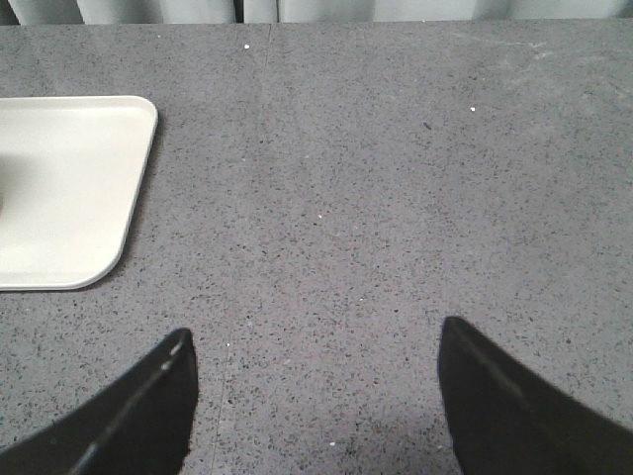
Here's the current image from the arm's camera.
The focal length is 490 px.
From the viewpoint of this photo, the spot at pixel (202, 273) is 37.8 cm away.
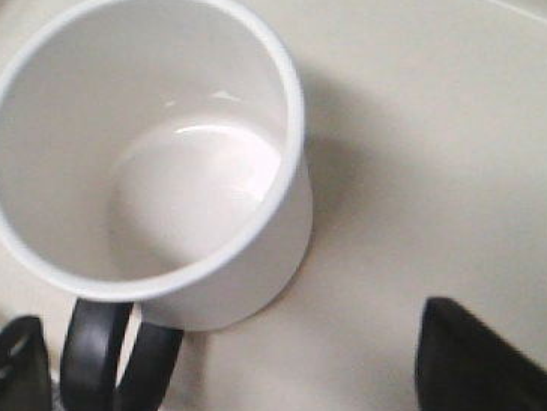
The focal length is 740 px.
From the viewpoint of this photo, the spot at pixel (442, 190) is 27.7 cm away.
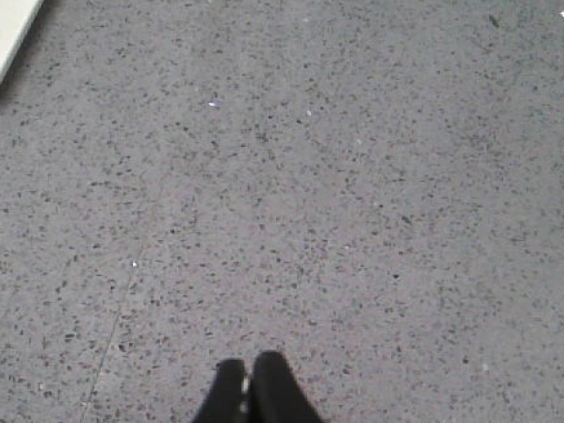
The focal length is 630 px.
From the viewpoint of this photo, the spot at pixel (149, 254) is 28.7 cm away.
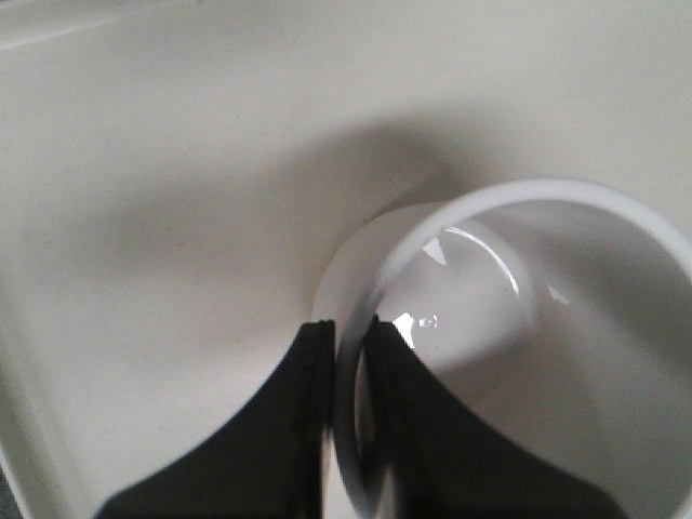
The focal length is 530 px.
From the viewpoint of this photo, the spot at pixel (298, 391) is 8.7 cm away.
